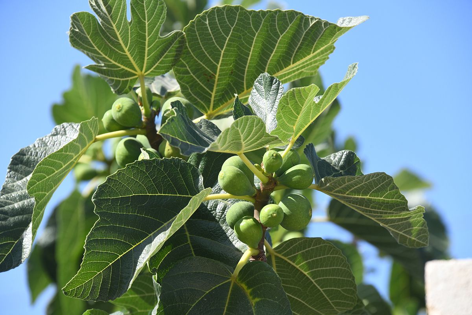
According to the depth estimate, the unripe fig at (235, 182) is 64.8 cm from the camera.
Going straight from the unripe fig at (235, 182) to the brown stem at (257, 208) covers 4.3 cm.
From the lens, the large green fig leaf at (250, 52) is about 81.3 cm away.
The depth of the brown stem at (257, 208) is 67.6 cm.
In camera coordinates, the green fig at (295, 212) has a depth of 65.1 cm.
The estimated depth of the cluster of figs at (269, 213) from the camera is 63.6 cm.
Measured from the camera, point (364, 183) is 66.4 cm away.
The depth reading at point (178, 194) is 68.0 cm.
